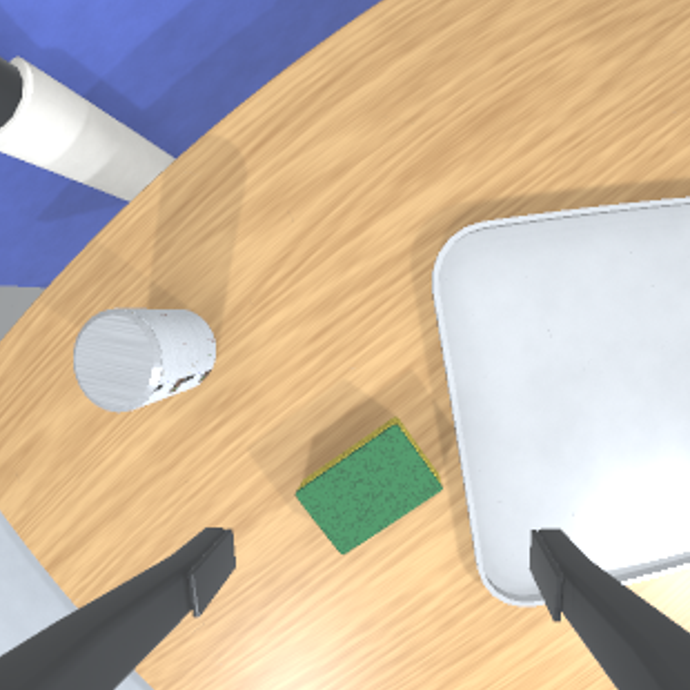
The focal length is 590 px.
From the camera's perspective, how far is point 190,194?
0.47 metres

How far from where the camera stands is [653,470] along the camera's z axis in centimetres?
44.6

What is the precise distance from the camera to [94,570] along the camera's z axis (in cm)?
50.2

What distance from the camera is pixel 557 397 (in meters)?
0.45

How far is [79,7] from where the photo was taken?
47.0 cm

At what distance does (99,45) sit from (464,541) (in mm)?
605

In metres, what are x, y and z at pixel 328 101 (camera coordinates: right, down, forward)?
(-0.017, -0.199, 0.459)

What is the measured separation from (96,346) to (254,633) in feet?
0.98

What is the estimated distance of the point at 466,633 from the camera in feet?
1.55

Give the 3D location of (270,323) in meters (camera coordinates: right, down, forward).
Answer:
(-0.060, -0.017, 0.473)

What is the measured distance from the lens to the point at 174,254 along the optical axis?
47.7 cm

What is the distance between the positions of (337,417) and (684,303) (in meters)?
0.30

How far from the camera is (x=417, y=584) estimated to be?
1.551 ft

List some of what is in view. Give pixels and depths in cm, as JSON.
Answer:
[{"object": "tray", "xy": [619, 386], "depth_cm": 44.5}, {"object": "can", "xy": [141, 357], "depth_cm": 35.8}, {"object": "sponge", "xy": [370, 486], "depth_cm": 43.4}]
